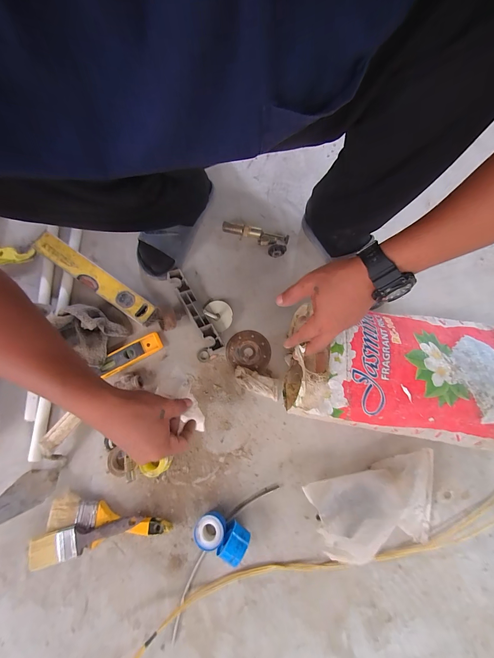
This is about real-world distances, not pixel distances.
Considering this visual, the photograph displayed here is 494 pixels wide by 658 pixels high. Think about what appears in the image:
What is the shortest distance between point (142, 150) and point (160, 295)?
0.370 metres

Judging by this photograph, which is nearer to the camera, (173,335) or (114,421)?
(114,421)

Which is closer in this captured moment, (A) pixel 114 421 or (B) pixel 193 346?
(A) pixel 114 421

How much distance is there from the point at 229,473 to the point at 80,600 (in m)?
0.332

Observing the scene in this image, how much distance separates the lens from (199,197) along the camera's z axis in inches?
21.08

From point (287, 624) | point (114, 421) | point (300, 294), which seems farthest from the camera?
point (287, 624)

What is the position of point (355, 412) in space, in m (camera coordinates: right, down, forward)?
(0.165, 0.128, 0.409)

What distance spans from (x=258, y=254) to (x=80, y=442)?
1.778 feet

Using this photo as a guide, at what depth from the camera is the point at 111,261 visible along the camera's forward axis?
61.1 centimetres

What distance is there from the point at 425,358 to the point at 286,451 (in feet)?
0.970

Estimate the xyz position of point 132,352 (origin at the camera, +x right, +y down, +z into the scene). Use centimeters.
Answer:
(-23.4, 4.8, 55.0)

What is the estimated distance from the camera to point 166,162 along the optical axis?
0.264 m

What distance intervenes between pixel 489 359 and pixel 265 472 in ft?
1.458

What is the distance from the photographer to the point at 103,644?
458mm

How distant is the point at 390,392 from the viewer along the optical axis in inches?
16.41

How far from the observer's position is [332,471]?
514 millimetres

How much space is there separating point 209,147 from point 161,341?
1.274ft

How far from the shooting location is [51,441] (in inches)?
18.94

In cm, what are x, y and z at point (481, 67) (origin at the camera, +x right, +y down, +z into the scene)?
(20.4, -22.8, 23.4)

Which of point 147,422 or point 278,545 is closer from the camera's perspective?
point 147,422

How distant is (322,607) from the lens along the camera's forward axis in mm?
469

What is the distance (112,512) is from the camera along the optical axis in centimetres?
49.0

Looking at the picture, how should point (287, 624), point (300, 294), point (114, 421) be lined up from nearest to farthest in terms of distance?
point (114, 421) < point (300, 294) < point (287, 624)
